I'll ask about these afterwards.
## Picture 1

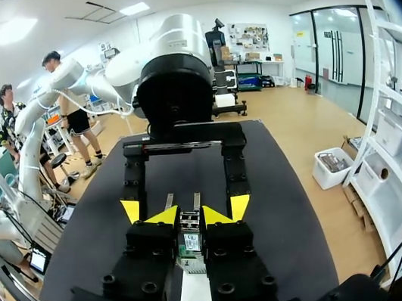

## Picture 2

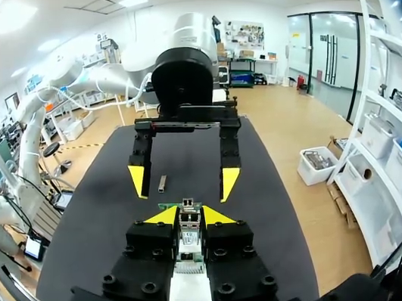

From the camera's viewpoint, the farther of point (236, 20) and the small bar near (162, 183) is point (236, 20).
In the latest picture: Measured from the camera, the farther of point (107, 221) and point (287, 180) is point (287, 180).
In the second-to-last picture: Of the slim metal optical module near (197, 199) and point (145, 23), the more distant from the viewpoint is point (145, 23).
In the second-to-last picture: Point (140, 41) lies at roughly 9.3 feet from the camera.
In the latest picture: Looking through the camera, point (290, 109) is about 8.3 feet away.
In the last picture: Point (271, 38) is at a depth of 10.2 feet.
